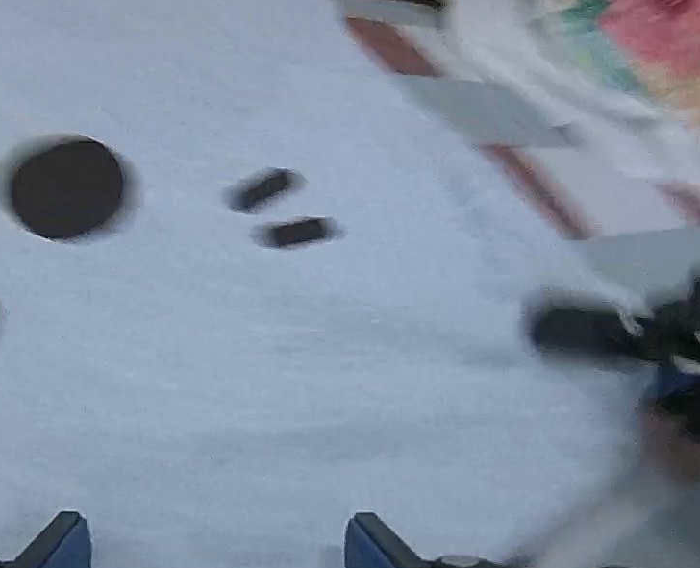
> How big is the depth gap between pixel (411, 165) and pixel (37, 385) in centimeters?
It's 16 centimeters deeper.
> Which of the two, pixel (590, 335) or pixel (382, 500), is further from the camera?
Pixel (590, 335) is the more distant one.
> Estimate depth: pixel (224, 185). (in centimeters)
28 centimeters or so.
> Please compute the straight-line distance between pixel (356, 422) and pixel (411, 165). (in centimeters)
It's about 16 centimeters.
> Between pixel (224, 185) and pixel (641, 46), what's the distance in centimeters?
44 centimeters
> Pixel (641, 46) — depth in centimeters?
Approximately 56 centimeters.
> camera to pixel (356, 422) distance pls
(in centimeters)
Maybe 22 centimeters.
